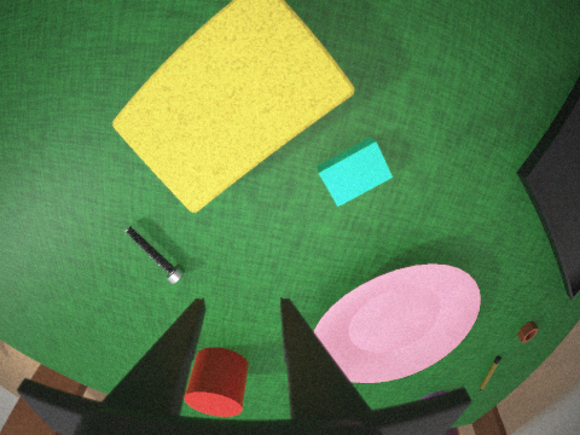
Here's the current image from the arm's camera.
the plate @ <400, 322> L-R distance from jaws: right: 133 millimeters
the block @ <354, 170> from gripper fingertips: 99 millimeters
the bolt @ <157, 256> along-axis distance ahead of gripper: 87 millimeters
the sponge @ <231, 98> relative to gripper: left: 7 millimeters / up: 79 millimeters / forward: 51 millimeters
